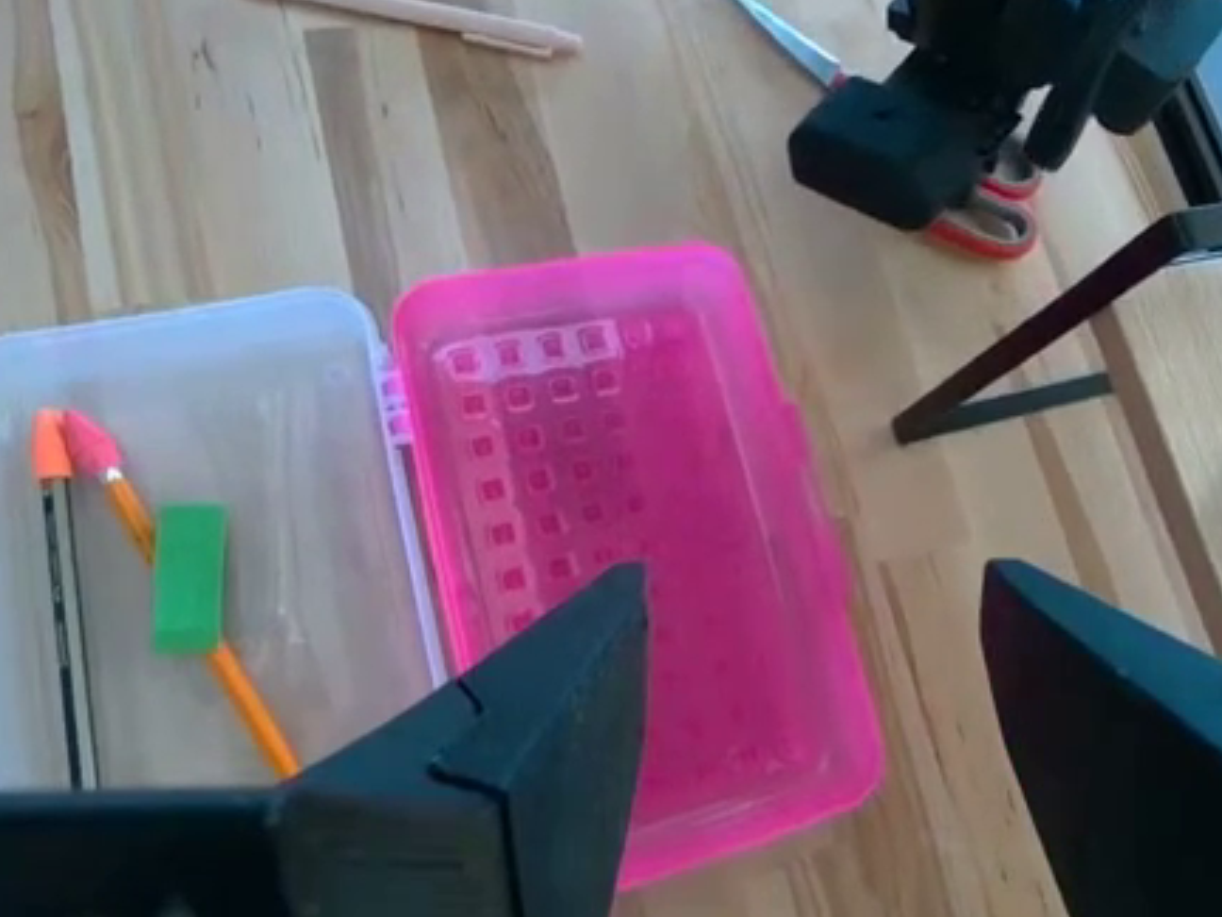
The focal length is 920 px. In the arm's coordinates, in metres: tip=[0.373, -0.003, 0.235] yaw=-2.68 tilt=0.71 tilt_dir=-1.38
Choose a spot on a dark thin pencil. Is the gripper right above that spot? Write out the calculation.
Dark thin pencil: pixel (60, 609)
Where the gripper would land: (619, 701)
Error right in the image ~ -0.184 m
Error up in the image ~ 0.025 m
Image right, in the arm's axes = (cos(yaw), sin(yaw)) = (cos(-2.68), sin(-2.68)) = (-0.895, -0.445)
Image up, in the arm's axes = (-sin(yaw), cos(yaw)) = (0.445, -0.895)
Move = error right * image right + error up * image up = -0.184 * (-0.895, -0.445) + 0.025 * (0.445, -0.895) = (0.176, 0.060) m
New position = tip + move = (0.373, -0.003) + (0.176, 0.060) = (0.549, 0.057) m
Distance to move = sqrt(0.176**2 + 0.060**2) = 0.186 m
Lined up (within 0.02 m)? 0.186 >= 0.02, so no
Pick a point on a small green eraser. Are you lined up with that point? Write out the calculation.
Small green eraser: pixel (188, 578)
Where the gripper would land: (619, 701)
Error right in the image ~ -0.143 m
Error up in the image ~ 0.034 m
Image right, in the arm's axes = (cos(yaw), sin(yaw)) = (cos(-2.68), sin(-2.68)) = (-0.895, -0.445)
Image up, in the arm's axes = (-sin(yaw), cos(yaw)) = (0.445, -0.895)
Move = error right * image right + error up * image up = -0.143 * (-0.895, -0.445) + 0.034 * (0.445, -0.895) = (0.143, 0.033) m
New position = tip + move = (0.373, -0.003) + (0.143, 0.033) = (0.516, 0.030) m
Distance to move = sqrt(0.143**2 + 0.033**2) = 0.147 m
Lined up (within 0.02 m)? 0.147 >= 0.02, so no
